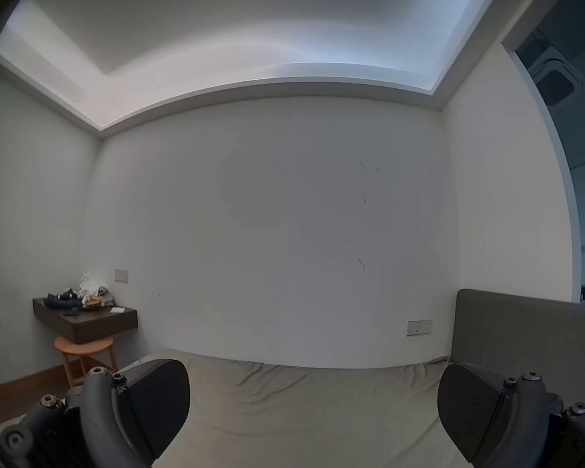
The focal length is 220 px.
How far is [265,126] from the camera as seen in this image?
1.450 metres

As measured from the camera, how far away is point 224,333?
1271 millimetres

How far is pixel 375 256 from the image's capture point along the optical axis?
1231 millimetres

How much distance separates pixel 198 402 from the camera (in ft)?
2.422

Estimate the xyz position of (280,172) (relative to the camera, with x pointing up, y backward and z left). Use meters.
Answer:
(0.391, -1.382, 0.081)

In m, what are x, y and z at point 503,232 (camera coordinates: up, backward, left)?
(0.034, -0.771, -1.058)

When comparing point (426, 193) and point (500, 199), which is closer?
point (500, 199)

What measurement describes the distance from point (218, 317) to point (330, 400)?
0.833 metres

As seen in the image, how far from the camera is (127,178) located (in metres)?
1.553

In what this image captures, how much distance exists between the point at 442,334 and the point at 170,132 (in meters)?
2.514

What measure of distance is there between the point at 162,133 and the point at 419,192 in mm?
2036

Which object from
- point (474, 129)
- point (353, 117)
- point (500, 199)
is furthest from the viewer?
point (353, 117)

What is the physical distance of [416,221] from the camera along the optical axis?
4.029 ft

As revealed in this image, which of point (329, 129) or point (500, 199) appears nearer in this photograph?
point (500, 199)

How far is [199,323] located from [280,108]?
158.8 cm

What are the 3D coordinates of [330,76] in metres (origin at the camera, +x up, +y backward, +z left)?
(1.118, -1.293, -0.236)

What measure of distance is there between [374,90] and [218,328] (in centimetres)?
193.3

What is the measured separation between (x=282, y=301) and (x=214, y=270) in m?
0.475

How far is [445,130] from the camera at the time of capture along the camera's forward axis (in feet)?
4.221

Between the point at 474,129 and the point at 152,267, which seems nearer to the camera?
the point at 474,129

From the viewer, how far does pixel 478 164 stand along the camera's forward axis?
3.160 feet

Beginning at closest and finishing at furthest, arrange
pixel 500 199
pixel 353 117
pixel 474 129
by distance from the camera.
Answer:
pixel 500 199 → pixel 474 129 → pixel 353 117

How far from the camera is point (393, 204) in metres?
1.262
